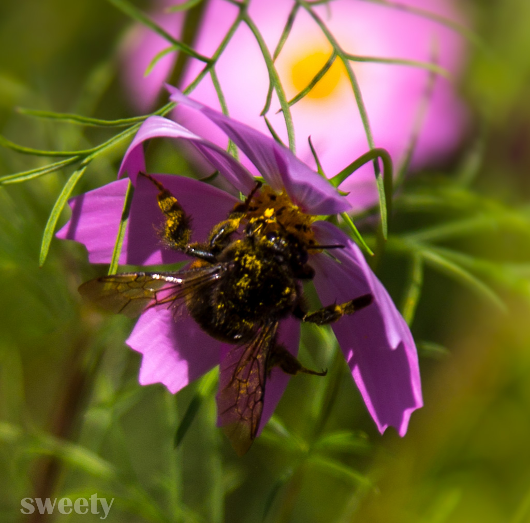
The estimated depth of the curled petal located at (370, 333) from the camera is 5.0 inches.
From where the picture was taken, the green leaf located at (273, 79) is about 5.0 inches away.
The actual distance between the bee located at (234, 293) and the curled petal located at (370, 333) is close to 0.8 inches.
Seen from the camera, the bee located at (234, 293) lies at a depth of 5.4 inches.
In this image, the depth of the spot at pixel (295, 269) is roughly 5.3 inches.
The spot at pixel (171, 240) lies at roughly 5.3 inches from the camera.
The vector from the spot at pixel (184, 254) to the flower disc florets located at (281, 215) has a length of 0.6 inches.
